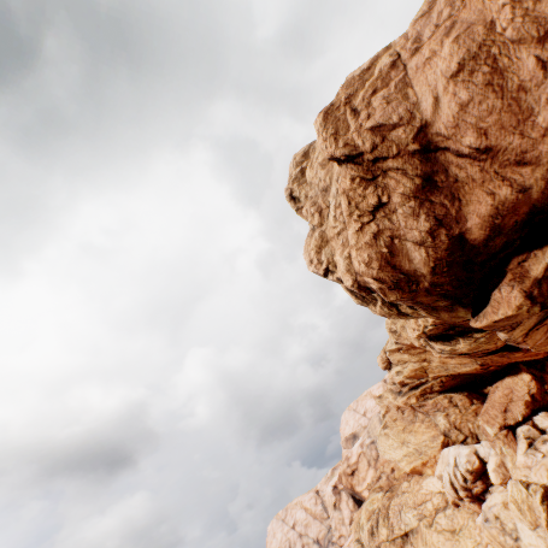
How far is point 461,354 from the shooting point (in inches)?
1678

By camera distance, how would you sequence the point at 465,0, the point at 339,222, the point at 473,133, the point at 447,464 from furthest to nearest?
the point at 447,464, the point at 339,222, the point at 465,0, the point at 473,133

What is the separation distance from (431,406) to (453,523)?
17518 millimetres

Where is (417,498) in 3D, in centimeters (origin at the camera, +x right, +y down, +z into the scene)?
(2521, 3889, 6069)

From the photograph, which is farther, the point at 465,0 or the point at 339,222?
the point at 339,222

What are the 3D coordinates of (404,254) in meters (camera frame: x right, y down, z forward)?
(6.60, -0.91, 18.60)

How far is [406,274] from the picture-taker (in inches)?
739

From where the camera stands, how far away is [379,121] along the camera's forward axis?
59.9 ft

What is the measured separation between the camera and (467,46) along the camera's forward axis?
15303mm

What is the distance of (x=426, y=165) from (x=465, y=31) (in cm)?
506

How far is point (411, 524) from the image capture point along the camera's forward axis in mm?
58541

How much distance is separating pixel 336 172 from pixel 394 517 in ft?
211

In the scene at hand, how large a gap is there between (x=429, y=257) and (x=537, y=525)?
113ft

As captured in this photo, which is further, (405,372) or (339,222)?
(405,372)

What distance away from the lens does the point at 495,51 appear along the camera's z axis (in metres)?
14.5

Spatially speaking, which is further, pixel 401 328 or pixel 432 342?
pixel 401 328

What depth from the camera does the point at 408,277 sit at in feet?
61.7

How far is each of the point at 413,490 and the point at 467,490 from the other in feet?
49.0

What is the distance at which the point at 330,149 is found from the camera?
66.3 feet

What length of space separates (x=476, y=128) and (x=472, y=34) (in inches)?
136

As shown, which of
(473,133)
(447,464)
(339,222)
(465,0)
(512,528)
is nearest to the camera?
(473,133)

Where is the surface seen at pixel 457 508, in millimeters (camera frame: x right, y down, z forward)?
(28848, 36637, 53668)

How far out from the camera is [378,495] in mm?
68734
